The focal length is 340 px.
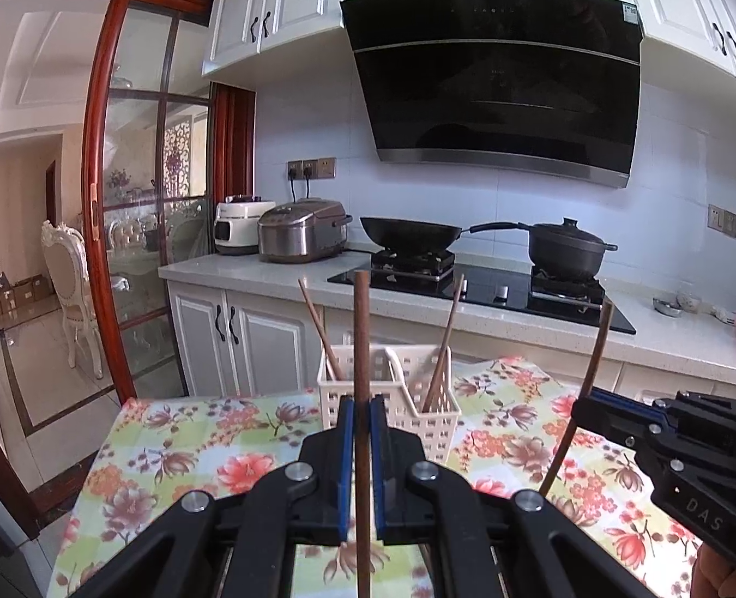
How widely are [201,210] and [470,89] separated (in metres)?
1.326

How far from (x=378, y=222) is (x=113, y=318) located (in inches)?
43.13

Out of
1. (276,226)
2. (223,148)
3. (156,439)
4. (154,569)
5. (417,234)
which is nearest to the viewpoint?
(154,569)

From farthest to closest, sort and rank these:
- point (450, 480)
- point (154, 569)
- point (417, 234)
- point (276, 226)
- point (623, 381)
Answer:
1. point (276, 226)
2. point (417, 234)
3. point (623, 381)
4. point (450, 480)
5. point (154, 569)

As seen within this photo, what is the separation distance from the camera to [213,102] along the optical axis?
1345mm

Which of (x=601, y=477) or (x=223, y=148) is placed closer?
(x=601, y=477)

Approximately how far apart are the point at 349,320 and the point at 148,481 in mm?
599

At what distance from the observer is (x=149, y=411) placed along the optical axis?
0.452m

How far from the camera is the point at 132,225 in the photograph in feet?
3.749

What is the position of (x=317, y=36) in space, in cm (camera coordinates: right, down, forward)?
(-16.7, -90.3, 88.4)

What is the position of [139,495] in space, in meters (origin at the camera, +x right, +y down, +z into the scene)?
(-0.281, 0.234, 0.287)

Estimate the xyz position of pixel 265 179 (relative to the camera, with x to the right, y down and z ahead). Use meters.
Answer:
(-0.501, -0.599, 1.546)

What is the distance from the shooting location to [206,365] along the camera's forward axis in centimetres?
119.5

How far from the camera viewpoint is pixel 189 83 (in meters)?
1.196

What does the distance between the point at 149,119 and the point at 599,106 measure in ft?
5.525

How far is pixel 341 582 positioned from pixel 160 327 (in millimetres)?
1474

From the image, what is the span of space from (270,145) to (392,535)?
1.710m

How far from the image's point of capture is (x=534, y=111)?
0.823m

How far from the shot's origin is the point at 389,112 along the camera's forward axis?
1029mm

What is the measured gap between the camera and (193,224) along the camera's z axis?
1473mm

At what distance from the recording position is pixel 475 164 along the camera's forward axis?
1.129m

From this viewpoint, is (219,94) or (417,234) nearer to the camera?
(417,234)

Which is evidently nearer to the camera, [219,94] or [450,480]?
[450,480]
